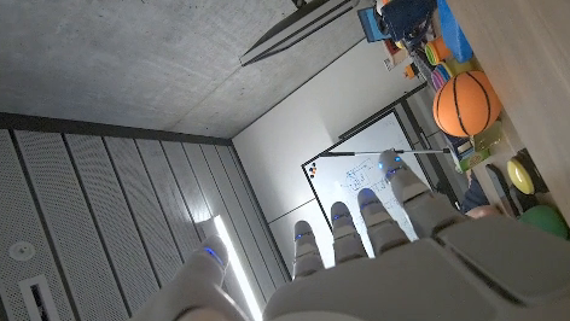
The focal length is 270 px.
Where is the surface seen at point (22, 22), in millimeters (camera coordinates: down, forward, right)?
(-429, 1001, -902)

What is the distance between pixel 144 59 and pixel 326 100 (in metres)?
1.466

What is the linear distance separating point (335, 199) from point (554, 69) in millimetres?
1830

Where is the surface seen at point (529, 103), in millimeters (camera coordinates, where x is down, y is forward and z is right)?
(-66, 343, 313)

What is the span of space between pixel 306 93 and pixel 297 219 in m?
1.061

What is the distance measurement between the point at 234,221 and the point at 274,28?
167.6 cm

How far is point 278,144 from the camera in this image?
2592 mm

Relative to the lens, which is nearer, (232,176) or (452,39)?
(452,39)

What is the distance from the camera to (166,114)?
191.7 cm

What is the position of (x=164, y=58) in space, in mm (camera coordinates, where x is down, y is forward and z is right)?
(-475, 1466, -620)

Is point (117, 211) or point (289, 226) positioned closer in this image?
point (117, 211)

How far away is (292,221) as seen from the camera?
8.161ft

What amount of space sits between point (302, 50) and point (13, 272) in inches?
75.22

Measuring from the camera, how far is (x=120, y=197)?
154.4 centimetres

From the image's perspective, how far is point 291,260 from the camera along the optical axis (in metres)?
2.472

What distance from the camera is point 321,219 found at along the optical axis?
2.374m

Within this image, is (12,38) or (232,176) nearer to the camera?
(12,38)

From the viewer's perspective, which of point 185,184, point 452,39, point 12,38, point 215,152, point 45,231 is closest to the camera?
point 452,39

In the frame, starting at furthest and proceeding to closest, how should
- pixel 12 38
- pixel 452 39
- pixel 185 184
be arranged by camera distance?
1. pixel 185 184
2. pixel 12 38
3. pixel 452 39

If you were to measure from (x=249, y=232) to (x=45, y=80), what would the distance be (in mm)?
1585

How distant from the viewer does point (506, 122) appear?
52.5cm

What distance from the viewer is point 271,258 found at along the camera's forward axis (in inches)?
93.64

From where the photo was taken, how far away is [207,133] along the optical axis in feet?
8.011
